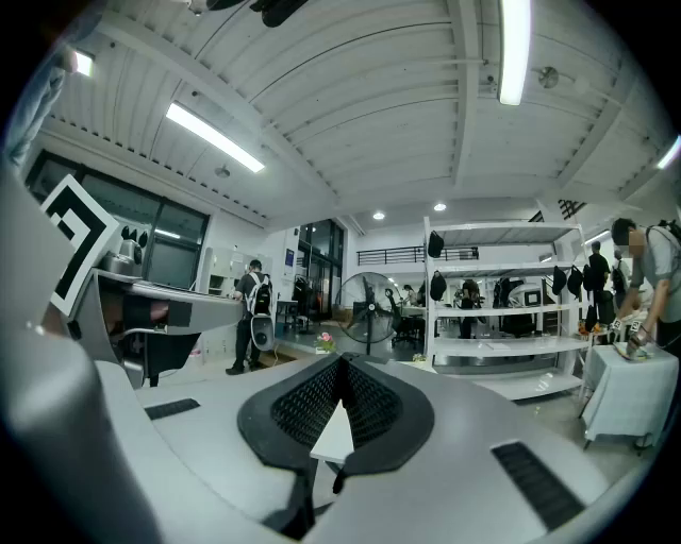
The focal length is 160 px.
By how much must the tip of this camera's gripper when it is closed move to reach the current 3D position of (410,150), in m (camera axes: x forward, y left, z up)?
(1.478, -0.848, 1.595)

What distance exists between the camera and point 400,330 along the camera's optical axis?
115.46 inches

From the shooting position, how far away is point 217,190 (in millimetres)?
2292

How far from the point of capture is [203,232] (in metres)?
2.465

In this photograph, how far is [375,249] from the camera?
7.967m

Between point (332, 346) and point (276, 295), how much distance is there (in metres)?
3.100

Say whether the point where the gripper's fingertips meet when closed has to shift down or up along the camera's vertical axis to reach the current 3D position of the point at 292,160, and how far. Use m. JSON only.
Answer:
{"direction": "up", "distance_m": 1.436}

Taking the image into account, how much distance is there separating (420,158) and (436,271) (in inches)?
59.44

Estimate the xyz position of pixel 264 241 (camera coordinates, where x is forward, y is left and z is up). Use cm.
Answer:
(348.1, 179.0, 79.4)

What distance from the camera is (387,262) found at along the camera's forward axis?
766.4cm

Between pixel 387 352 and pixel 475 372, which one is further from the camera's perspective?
pixel 387 352

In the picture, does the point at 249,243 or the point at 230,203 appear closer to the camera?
the point at 230,203

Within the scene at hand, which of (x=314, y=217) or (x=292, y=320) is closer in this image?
(x=314, y=217)

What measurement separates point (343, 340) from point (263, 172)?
3.424 meters

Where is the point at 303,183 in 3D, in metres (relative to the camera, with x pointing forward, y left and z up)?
(2.328, 0.603, 1.485)

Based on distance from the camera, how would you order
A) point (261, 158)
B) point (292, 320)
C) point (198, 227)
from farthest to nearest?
1. point (292, 320)
2. point (198, 227)
3. point (261, 158)

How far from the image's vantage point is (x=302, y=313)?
14.726 ft

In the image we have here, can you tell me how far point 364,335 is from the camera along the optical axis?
5.712 ft

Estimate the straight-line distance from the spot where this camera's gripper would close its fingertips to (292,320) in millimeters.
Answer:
4470

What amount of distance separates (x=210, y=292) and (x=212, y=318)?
110.53 inches

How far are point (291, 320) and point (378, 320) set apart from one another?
10.045 ft

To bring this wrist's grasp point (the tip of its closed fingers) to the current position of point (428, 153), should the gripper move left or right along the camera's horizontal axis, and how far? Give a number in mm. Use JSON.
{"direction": "right", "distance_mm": 1092}

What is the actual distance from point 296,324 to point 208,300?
453.3 centimetres

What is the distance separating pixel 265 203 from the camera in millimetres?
2845

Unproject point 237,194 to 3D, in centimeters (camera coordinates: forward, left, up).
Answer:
(250.6, 193.2, 151.2)

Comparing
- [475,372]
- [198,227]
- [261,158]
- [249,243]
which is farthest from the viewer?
[249,243]

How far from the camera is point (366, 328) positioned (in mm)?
1753
